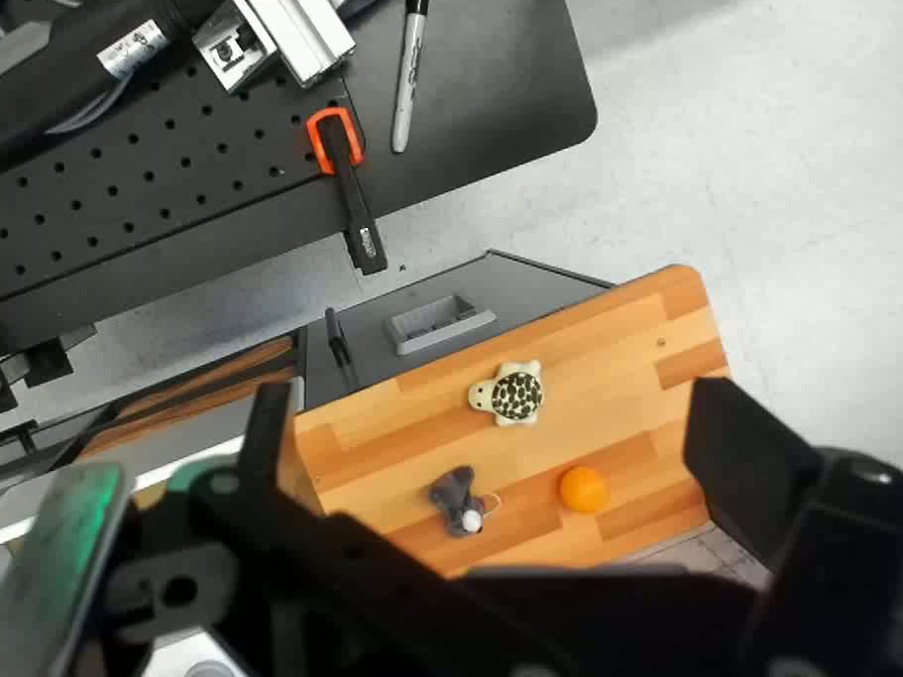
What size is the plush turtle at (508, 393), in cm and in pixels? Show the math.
Physical span ≈ 6.8 cm
Edge pixels: (468, 396), (544, 391)
Span in the image = √((544 − 468)² + (396 − 391)²) = 76 px
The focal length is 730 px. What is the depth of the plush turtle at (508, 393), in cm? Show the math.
Distance = focal length × physical span ÷ span in the image = 730 × 6.8 ÷ 76 = 65.3 cm
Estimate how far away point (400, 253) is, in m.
1.220
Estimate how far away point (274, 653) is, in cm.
9.8
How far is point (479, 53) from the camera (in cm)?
48.9
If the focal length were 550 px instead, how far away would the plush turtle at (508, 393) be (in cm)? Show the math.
Distance = focal length × physical span ÷ span in the image = 550 × 6.8 ÷ 76 = 49.2 cm
